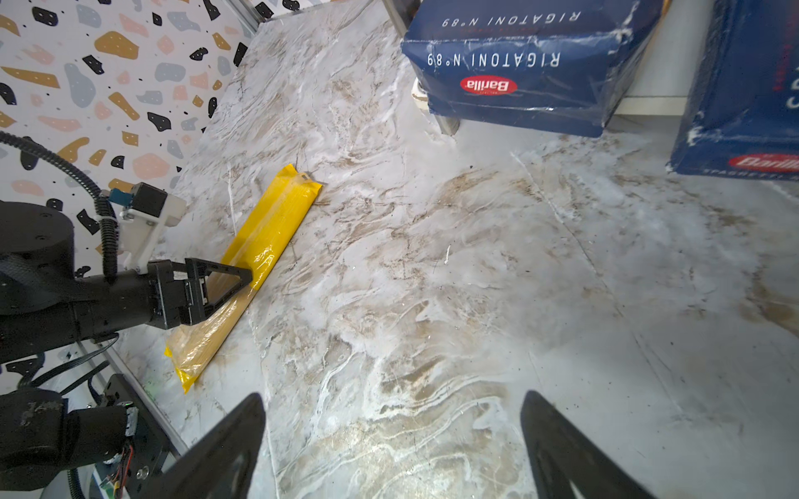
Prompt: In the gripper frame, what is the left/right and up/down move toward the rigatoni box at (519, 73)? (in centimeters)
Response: It's 7.6 cm right and 10.1 cm up in the gripper's frame.

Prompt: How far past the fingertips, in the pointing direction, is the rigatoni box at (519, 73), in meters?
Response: Roughly 0.139 m.

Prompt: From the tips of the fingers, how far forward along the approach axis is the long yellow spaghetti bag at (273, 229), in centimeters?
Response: It's 27.7 cm.

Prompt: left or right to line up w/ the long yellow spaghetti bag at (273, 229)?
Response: The answer is left.

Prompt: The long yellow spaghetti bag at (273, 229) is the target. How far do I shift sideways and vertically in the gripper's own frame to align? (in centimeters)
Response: You'd move 16.1 cm left and 5.7 cm down.

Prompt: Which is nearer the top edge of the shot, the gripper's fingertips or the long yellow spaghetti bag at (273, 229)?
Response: The long yellow spaghetti bag at (273, 229) is nearer the top of the shot than the gripper's fingertips.

